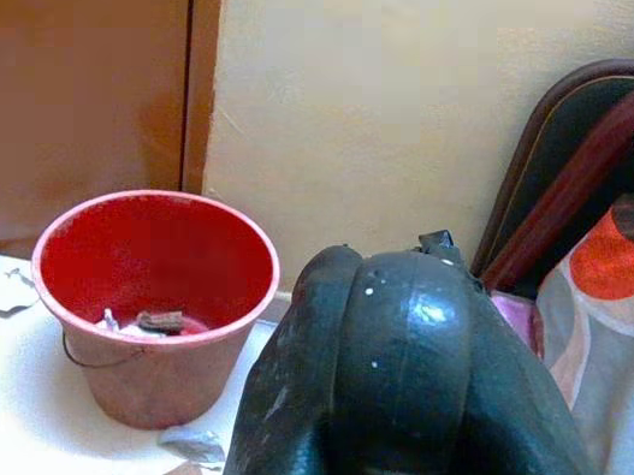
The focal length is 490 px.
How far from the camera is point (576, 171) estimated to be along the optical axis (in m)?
0.544

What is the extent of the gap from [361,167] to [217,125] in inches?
8.56

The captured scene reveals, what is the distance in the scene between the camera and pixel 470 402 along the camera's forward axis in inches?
2.25

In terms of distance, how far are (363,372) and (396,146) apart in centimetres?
65.4

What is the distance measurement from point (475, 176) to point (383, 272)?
0.685m

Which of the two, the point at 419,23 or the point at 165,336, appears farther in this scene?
the point at 165,336

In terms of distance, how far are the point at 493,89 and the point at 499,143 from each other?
0.273 feet

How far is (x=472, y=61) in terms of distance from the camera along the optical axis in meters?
0.596

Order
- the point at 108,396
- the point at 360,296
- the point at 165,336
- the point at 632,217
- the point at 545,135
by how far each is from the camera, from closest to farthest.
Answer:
the point at 360,296 → the point at 632,217 → the point at 545,135 → the point at 108,396 → the point at 165,336

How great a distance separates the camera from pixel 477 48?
58.4 centimetres

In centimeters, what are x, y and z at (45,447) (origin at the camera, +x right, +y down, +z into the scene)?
(-38.3, 29.7, 70.3)

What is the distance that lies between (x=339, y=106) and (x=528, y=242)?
12.18 inches

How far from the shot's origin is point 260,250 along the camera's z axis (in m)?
0.719

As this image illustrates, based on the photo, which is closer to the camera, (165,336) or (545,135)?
(545,135)

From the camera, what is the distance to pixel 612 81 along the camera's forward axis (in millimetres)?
543

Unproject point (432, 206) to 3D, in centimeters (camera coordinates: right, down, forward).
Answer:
(18.1, -4.9, 74.5)

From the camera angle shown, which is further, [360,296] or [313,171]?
[313,171]

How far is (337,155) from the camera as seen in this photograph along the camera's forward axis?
0.706m

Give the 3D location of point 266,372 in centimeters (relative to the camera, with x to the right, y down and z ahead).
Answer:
(-0.7, 1.8, 6.7)

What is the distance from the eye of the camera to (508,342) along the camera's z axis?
6.4cm

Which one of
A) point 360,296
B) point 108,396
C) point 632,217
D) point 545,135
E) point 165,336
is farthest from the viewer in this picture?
point 165,336

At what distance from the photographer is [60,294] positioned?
64.7 centimetres

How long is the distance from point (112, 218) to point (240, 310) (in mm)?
231
